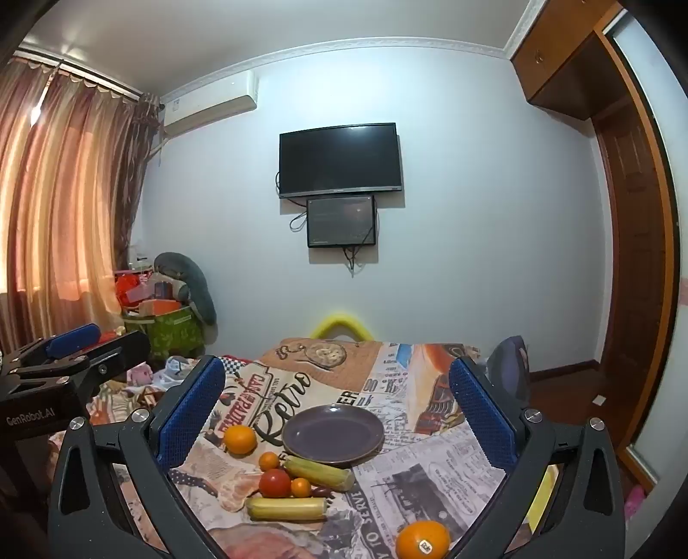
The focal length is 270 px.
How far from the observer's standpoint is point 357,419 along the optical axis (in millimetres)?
504

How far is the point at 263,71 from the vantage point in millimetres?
1504

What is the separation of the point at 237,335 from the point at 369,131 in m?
1.585

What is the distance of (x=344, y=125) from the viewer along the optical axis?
4.649ft

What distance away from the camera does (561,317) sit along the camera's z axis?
54.02 inches

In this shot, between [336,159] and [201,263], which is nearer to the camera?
[336,159]

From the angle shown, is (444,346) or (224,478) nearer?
(224,478)

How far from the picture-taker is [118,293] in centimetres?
135.1

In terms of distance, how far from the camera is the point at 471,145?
1.362m

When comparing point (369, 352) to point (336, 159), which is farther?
point (336, 159)

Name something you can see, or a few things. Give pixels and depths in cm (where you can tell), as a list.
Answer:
- green bag (172, 331): 143.5 cm
- stickered orange (422, 540)
- empty purple plate (332, 434): 46.1 cm
- tomato (274, 483): 29.7 cm

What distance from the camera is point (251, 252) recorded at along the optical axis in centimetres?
166.6

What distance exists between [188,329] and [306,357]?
1.210m

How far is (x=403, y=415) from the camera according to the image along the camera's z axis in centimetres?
51.2

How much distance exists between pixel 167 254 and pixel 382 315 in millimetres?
1538

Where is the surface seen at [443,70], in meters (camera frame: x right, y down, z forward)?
(0.755, -1.509, 1.301)

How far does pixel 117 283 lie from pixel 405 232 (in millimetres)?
1953

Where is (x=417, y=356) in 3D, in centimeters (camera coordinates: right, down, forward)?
(24.5, 21.4, 75.8)
